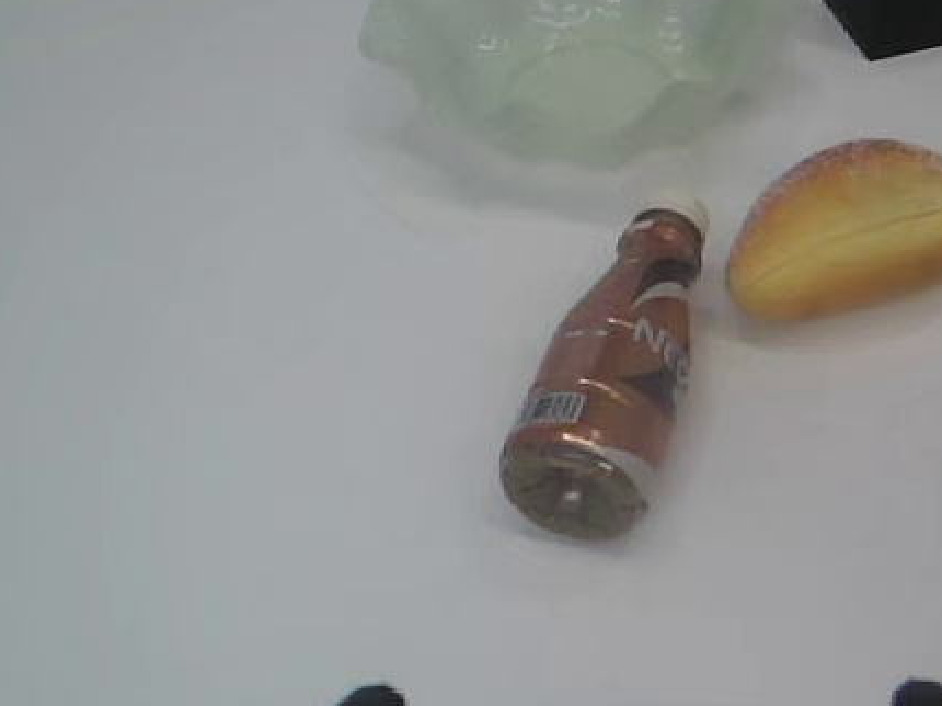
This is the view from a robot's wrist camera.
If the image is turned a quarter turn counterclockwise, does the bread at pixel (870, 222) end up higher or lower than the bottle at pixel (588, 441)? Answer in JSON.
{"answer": "higher"}
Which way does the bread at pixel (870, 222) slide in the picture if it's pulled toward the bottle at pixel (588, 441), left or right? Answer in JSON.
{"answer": "left"}
